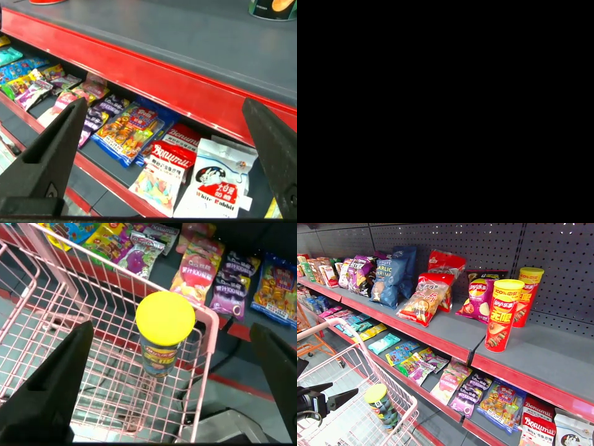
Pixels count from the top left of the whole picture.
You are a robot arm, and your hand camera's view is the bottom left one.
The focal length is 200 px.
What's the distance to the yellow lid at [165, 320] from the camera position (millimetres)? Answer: 235 mm.
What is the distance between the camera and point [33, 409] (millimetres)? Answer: 72 mm.
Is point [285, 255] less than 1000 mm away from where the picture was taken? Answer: Yes.
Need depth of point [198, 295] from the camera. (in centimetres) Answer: 59 cm.
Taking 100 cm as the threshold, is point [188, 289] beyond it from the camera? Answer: No.
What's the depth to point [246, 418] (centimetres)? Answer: 81 cm.
